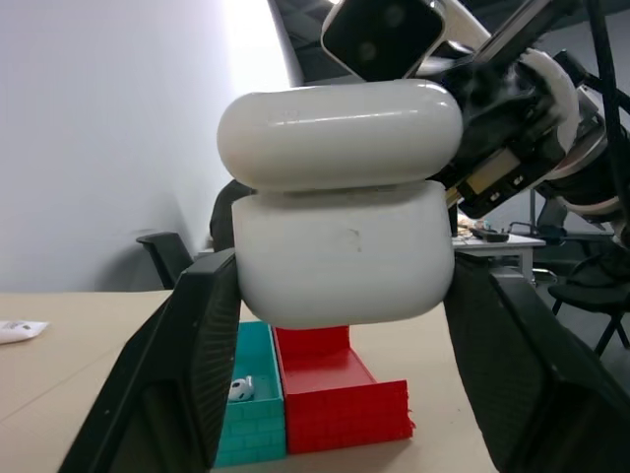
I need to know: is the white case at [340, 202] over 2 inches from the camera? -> Yes.
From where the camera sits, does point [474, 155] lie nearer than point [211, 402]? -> No.
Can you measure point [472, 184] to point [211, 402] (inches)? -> 5.0 inches.
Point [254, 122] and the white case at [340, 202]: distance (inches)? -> 1.0 inches.
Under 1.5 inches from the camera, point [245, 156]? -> No.
